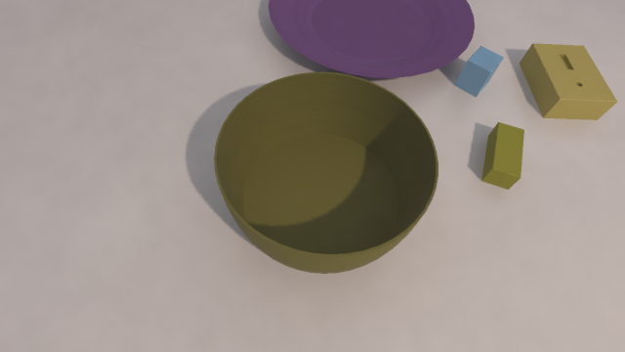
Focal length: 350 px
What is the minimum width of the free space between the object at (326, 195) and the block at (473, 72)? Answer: 4.7 inches
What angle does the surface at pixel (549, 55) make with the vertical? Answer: 90 degrees
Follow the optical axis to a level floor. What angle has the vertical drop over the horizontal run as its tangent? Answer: 58 degrees
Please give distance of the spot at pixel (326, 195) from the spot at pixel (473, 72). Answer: 7.5 inches
